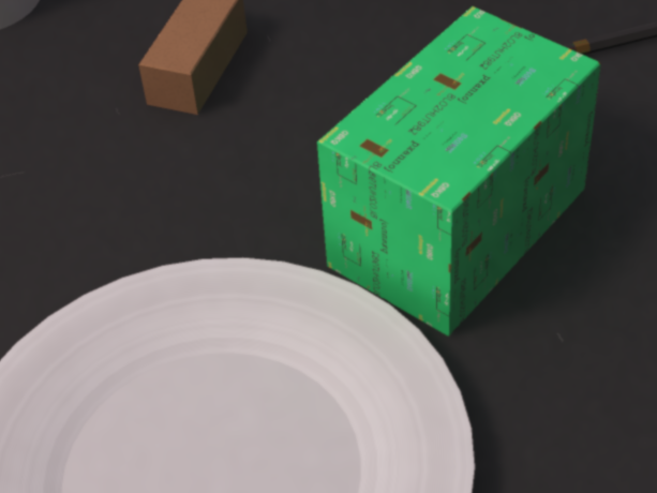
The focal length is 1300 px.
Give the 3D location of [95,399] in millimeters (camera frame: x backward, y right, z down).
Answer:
(-572, -102, 67)

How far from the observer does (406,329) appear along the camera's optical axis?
1.888 ft

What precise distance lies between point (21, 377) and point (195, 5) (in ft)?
0.810

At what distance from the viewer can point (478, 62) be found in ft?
1.940

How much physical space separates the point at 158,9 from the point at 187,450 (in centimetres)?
31.2

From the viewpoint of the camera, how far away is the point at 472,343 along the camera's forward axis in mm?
588

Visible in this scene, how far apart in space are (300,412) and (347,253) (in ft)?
0.269

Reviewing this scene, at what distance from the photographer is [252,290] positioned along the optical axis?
59.9 cm

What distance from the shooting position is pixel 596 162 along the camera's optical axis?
0.662 meters

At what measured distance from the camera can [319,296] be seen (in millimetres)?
593

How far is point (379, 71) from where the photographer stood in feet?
2.356

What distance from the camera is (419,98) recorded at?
57.7cm

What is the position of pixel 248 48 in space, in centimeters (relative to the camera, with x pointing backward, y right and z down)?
(-73.7, -4.5, -11.2)

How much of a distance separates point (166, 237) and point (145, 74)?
101 mm

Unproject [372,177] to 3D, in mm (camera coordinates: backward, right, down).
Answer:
(-552, 19, -29)

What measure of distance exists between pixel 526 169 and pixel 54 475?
0.242m

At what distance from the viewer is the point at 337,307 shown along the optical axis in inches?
23.19
